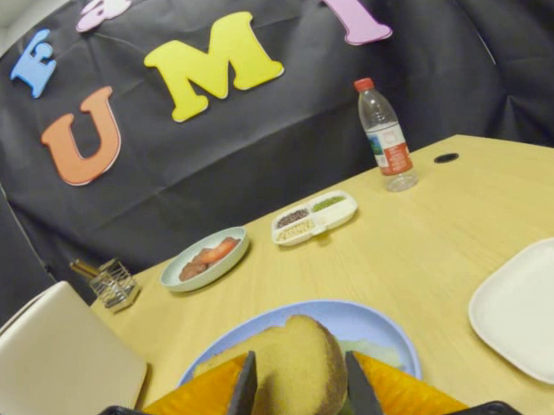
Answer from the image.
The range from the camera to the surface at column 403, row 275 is 27.0 centimeters.
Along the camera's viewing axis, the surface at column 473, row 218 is 29.8 centimeters out.
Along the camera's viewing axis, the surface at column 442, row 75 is 70.8 centimeters out.
